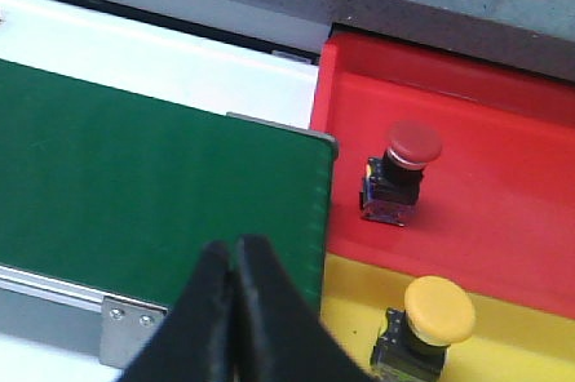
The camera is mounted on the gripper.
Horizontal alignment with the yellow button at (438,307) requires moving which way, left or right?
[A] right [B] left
[A] right
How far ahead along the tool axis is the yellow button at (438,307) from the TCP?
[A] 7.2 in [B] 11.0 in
[A] 7.2 in
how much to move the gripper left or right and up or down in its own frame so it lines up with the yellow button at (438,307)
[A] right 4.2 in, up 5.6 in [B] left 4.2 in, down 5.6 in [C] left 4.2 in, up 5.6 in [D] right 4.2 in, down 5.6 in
[D] right 4.2 in, down 5.6 in
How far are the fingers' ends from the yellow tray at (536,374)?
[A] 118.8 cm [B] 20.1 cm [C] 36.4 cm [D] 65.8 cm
[C] 36.4 cm
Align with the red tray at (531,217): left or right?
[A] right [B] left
[A] right
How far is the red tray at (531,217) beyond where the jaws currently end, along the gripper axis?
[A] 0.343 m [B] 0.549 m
[A] 0.343 m
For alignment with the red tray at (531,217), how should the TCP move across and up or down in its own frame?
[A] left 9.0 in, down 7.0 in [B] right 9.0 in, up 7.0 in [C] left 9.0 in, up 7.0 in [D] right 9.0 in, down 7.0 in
[D] right 9.0 in, down 7.0 in
